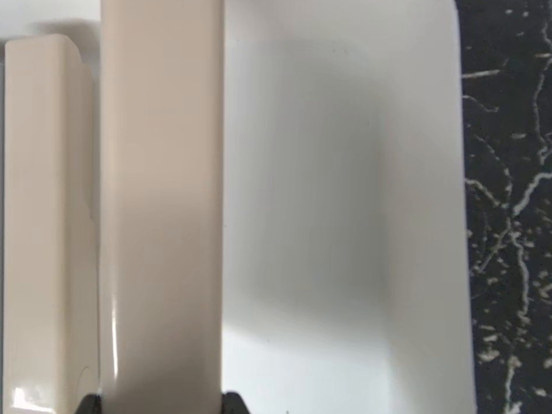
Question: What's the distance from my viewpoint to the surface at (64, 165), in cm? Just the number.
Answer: 12.8

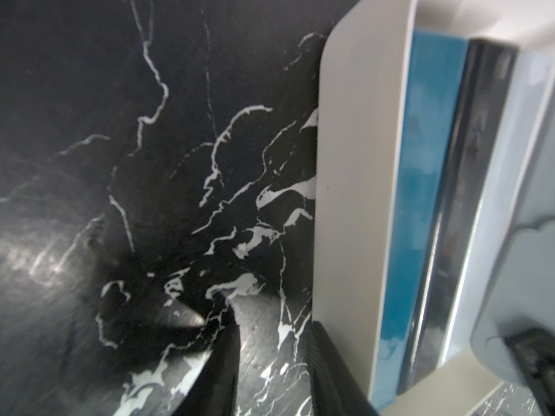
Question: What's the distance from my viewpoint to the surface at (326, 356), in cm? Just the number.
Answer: 7.8

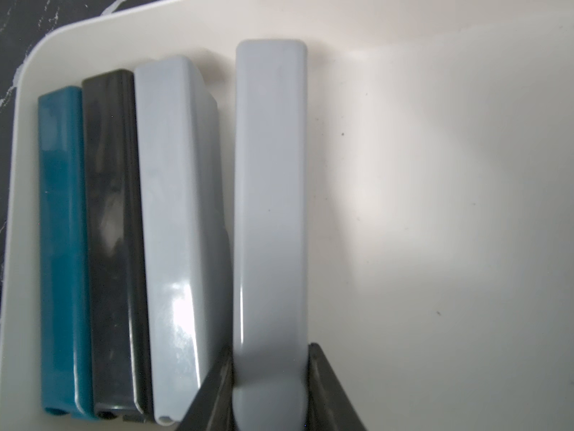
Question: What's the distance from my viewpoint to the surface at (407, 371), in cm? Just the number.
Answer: 10.5

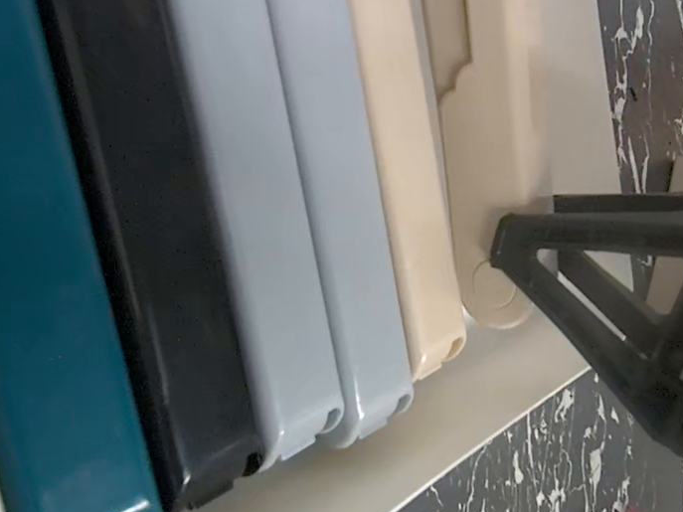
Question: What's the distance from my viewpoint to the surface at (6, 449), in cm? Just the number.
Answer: 12.2

